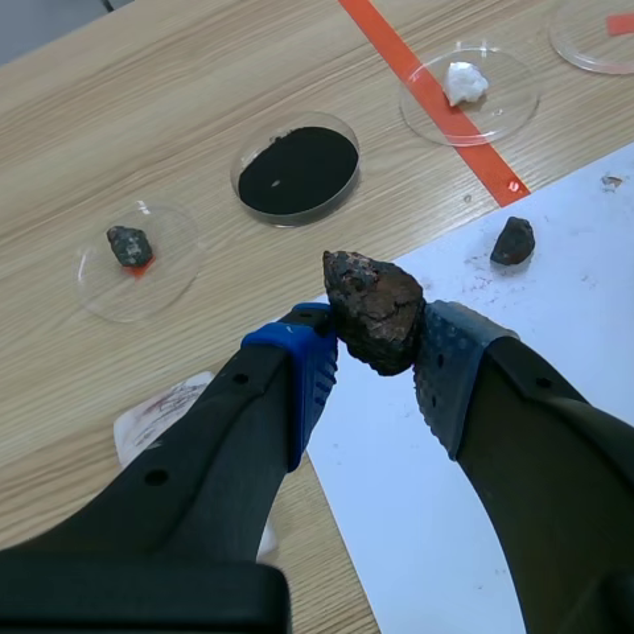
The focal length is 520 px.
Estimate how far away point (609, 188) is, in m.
0.300
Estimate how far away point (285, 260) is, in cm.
32.6
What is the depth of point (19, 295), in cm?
36.1
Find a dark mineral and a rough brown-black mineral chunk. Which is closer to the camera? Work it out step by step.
Dark mineral: pixel (511, 242), depth ≈ 28.1 cm
Rough brown-black mineral chunk: pixel (373, 307), depth ≈ 13.3 cm
Compare the depths: 13.3 < 28.1
Closer: rough brown-black mineral chunk
